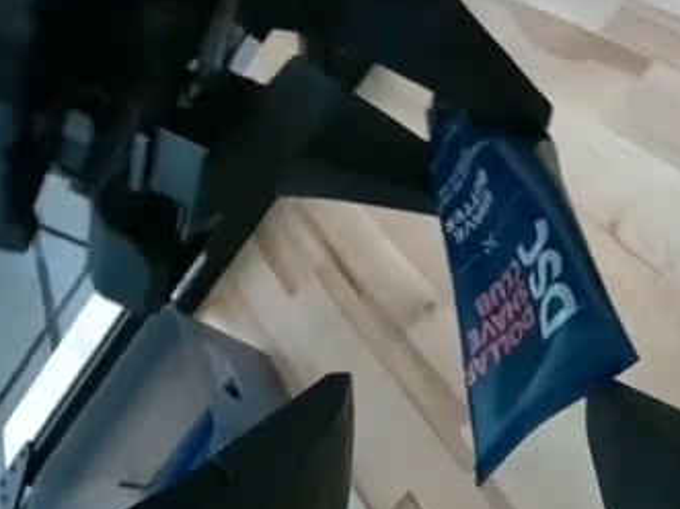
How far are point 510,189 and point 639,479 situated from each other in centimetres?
6.8

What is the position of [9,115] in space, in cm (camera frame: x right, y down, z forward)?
(-5.4, -2.3, 11.6)

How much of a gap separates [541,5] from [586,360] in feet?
1.236

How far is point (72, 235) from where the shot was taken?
10.562ft

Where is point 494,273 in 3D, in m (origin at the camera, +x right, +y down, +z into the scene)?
(0.031, 0.004, 0.131)

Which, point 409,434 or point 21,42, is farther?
point 409,434

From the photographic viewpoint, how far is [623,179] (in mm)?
336

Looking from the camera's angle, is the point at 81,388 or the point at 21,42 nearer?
the point at 21,42

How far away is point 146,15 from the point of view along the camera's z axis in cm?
14.8

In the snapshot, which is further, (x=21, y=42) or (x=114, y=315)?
(x=114, y=315)

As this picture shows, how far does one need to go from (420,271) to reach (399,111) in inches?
5.33

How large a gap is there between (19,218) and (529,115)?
0.107 m

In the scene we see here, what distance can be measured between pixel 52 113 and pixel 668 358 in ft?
0.868

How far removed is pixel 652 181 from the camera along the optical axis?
323 millimetres

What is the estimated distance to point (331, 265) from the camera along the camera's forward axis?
48.1 cm

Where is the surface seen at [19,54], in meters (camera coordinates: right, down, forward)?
(-0.051, -0.032, 0.115)

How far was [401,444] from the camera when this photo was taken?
37.8cm

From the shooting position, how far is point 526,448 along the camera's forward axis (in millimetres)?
321

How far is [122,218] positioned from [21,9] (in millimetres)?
83

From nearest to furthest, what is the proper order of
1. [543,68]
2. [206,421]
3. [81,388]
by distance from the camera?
[543,68] → [206,421] → [81,388]

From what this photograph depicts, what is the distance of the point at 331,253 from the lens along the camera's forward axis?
1.596 feet

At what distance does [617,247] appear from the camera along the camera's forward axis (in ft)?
1.064

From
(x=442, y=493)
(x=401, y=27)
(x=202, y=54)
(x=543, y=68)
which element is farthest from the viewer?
(x=543, y=68)
